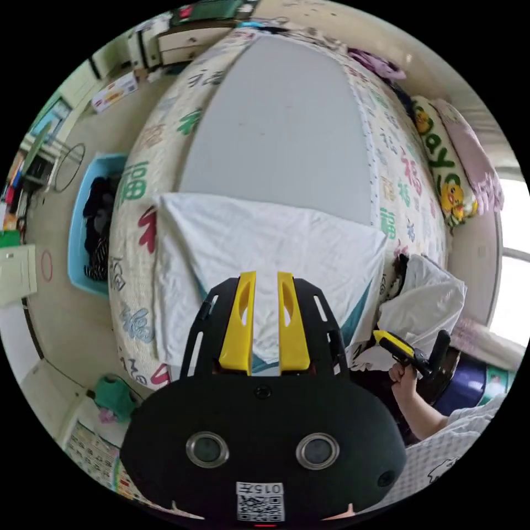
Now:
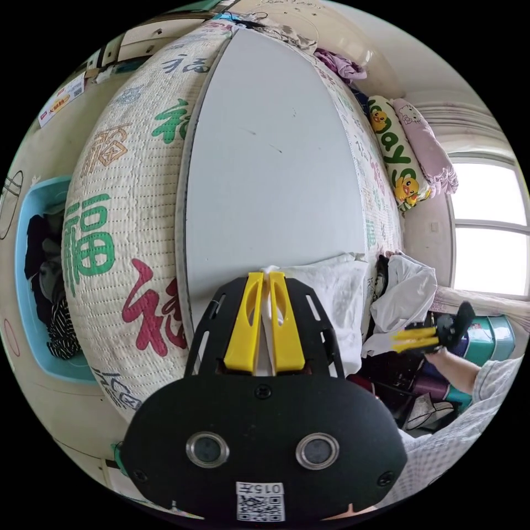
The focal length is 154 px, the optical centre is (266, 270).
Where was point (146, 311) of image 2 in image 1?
[149, 223]
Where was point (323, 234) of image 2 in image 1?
[298, 198]
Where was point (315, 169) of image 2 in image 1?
[300, 146]
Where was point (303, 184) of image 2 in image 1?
[281, 156]
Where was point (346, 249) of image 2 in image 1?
[334, 222]
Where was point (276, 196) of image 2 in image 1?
[249, 163]
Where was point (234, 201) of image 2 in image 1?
[214, 166]
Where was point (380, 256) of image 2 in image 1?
[402, 256]
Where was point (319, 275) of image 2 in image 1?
[282, 229]
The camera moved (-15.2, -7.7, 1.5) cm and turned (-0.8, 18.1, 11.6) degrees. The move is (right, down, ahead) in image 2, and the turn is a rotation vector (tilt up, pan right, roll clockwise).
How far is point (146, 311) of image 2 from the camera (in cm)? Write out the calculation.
In image 1: (149, 223)
Lens distortion: too large to triangulate
Depth ≈ 12.5 cm
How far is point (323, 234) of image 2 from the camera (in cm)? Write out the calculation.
In image 1: (298, 198)
Lens distortion: too large to triangulate
Depth ≈ 25.3 cm
